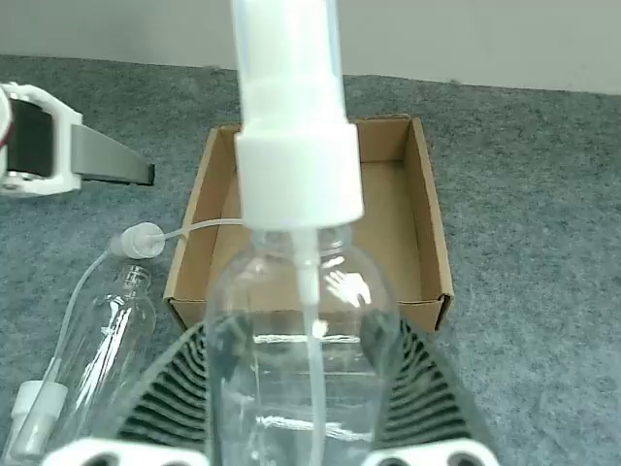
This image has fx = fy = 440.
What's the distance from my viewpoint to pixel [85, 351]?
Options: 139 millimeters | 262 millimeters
262 millimeters

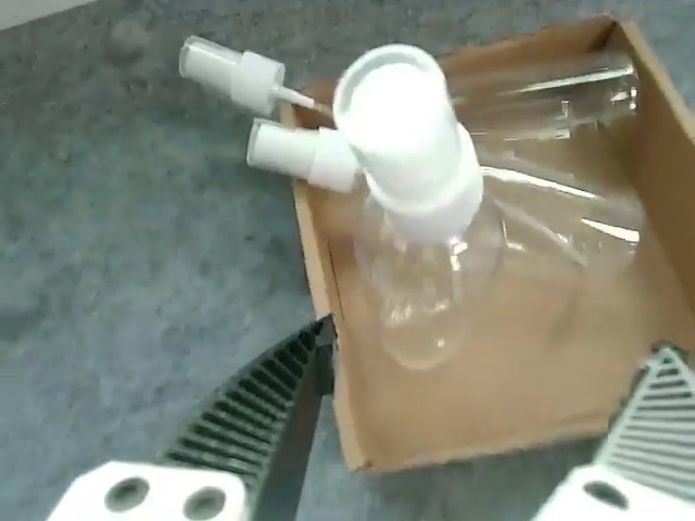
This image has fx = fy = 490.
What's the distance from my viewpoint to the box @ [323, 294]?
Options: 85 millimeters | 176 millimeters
176 millimeters

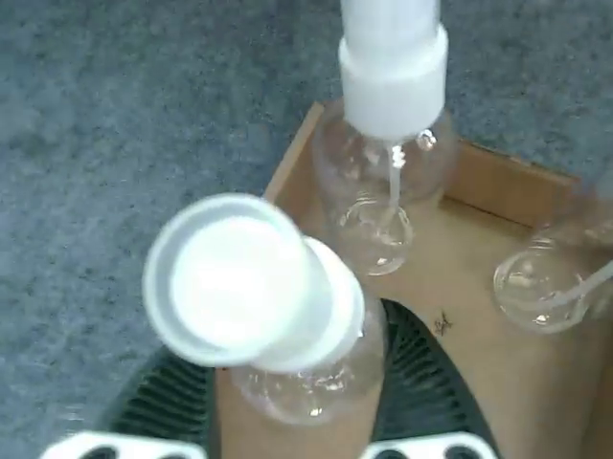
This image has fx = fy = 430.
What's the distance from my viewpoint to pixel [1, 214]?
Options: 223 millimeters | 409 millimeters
223 millimeters

